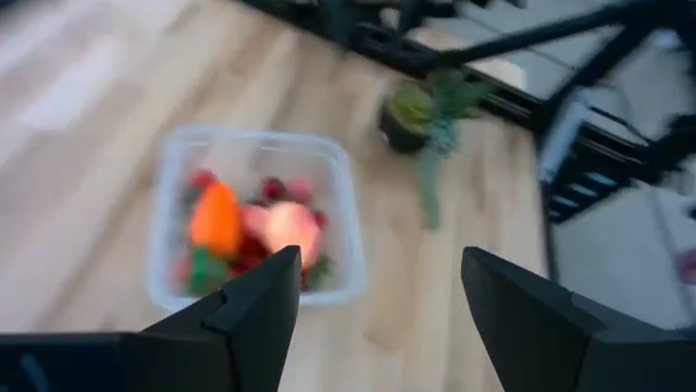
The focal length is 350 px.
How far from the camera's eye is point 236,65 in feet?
1.970

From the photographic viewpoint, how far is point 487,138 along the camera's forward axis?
0.749 m

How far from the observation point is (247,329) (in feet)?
0.210

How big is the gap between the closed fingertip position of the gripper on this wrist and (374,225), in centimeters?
40.1

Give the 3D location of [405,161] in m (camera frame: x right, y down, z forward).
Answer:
(0.094, -0.065, 0.610)

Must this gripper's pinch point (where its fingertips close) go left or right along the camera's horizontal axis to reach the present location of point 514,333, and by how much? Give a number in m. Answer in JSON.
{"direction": "right", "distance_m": 0.027}

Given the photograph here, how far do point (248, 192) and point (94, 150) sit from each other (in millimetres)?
189

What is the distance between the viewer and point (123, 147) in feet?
1.436

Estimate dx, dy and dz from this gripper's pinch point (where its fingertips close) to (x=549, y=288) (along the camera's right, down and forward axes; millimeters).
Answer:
(34, 0, -33)

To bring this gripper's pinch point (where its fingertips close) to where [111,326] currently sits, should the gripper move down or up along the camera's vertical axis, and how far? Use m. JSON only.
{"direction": "down", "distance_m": 0.099}

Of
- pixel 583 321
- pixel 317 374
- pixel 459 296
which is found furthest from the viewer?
pixel 459 296

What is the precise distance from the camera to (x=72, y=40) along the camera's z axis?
0.505m

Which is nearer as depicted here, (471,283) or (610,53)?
(471,283)

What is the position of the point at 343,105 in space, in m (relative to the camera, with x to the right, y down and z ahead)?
(-0.014, -0.169, 0.632)

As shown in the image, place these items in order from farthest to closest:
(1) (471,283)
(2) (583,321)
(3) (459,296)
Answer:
1. (3) (459,296)
2. (1) (471,283)
3. (2) (583,321)

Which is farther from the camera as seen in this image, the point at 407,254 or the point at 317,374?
the point at 407,254

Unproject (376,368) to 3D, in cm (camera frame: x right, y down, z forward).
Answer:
(2.9, 18.9, 39.3)

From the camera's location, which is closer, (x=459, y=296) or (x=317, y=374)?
(x=317, y=374)

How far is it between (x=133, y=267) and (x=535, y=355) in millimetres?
394

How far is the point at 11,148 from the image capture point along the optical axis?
38.8 centimetres

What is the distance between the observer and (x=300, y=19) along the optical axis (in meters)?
0.719

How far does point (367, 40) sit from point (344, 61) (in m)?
0.064

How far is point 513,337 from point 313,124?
1.743ft

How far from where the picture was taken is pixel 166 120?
1.593ft

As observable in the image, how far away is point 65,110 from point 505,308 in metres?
0.550

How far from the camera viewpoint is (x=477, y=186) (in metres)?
0.644

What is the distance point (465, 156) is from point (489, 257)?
626mm
